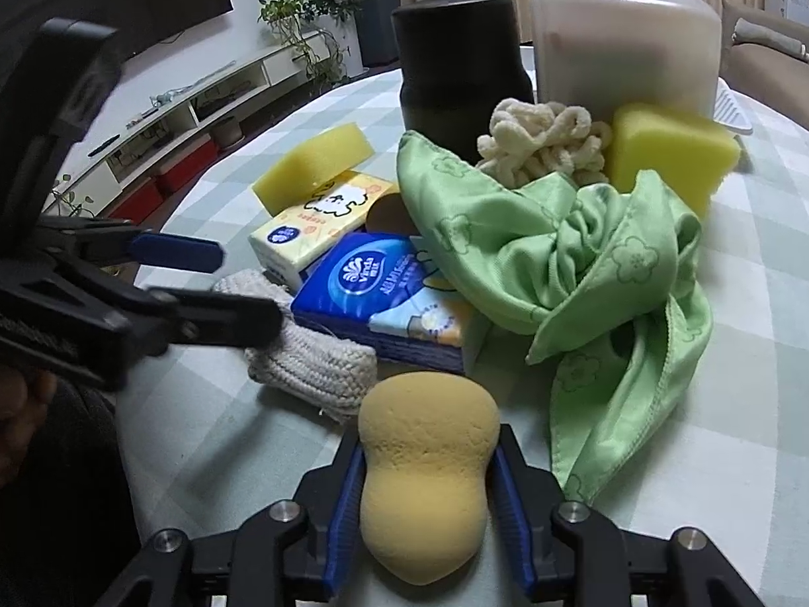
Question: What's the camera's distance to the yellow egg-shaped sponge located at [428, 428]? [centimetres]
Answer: About 9.3 centimetres from the camera.

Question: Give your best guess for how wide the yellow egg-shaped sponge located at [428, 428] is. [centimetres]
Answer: It measures about 2.9 centimetres.

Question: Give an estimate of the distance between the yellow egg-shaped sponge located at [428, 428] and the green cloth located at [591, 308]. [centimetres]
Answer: About 5.3 centimetres, straight-line.

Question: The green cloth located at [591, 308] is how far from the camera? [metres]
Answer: It's roughly 0.102 metres from the lens.

